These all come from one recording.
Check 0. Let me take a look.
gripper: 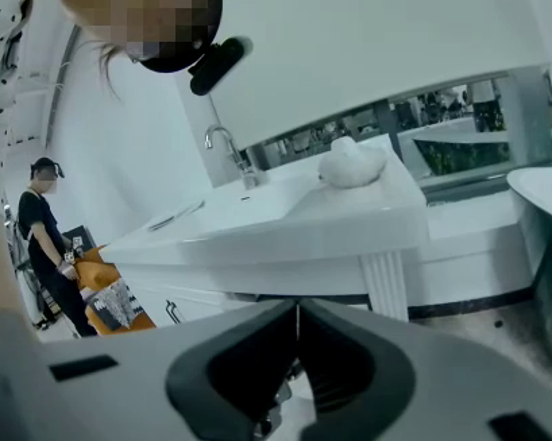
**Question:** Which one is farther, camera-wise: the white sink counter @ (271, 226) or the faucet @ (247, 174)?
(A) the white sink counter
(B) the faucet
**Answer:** (B) the faucet

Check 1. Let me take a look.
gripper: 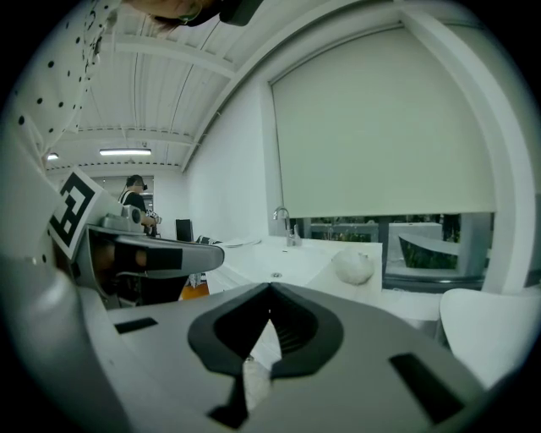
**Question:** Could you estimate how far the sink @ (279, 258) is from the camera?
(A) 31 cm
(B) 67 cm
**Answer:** (B) 67 cm

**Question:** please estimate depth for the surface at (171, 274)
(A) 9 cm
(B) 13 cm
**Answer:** (A) 9 cm

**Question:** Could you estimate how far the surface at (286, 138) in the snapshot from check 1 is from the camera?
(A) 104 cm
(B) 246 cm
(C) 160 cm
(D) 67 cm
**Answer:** (A) 104 cm

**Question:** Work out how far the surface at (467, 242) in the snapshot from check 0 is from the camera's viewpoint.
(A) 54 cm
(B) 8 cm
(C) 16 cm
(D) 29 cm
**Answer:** (A) 54 cm

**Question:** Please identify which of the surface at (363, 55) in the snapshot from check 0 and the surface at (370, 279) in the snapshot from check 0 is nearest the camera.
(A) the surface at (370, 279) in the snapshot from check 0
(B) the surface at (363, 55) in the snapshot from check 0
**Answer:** (A) the surface at (370, 279) in the snapshot from check 0

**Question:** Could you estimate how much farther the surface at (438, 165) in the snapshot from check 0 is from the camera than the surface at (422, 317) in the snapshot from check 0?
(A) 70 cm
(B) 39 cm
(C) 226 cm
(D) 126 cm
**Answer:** (B) 39 cm

